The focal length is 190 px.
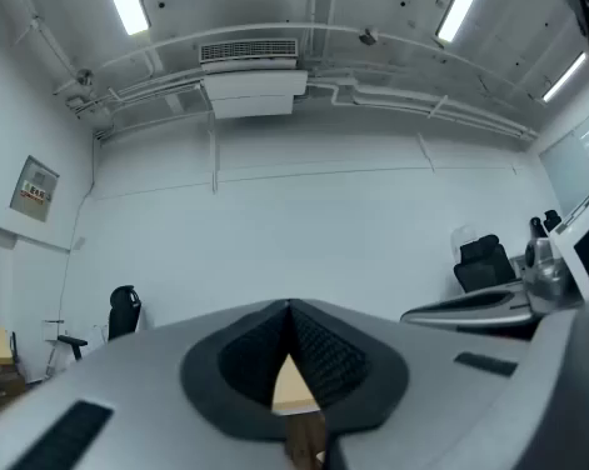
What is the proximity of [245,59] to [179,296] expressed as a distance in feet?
6.493

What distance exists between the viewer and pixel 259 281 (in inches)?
56.85

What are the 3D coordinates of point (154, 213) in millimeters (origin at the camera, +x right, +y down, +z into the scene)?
(-1293, -175, 1490)

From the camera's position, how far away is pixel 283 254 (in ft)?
4.955

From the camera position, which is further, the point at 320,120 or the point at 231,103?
the point at 320,120

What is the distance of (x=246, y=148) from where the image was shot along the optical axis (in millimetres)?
1732

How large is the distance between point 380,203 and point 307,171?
29.98 inches

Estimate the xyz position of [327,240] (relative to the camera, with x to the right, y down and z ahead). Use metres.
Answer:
(0.269, 0.049, 1.564)

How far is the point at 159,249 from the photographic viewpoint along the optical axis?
142.1 centimetres

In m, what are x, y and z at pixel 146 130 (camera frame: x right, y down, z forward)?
(-1.777, -1.214, 1.688)

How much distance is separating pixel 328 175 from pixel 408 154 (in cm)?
107.2

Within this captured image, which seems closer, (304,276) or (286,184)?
(304,276)

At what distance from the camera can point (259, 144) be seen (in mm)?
1754

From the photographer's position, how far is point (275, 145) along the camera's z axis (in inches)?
69.42

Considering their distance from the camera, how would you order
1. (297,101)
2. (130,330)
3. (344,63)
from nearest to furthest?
1. (130,330)
2. (344,63)
3. (297,101)

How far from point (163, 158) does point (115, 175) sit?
631mm

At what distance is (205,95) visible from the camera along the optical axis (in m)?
1.529

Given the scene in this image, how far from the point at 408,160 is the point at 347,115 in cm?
89.4

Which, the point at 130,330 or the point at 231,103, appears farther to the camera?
the point at 231,103

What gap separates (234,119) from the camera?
5.964ft

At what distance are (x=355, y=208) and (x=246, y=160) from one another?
3.682 feet

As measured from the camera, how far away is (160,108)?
5.188 feet

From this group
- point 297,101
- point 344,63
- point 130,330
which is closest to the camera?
point 130,330
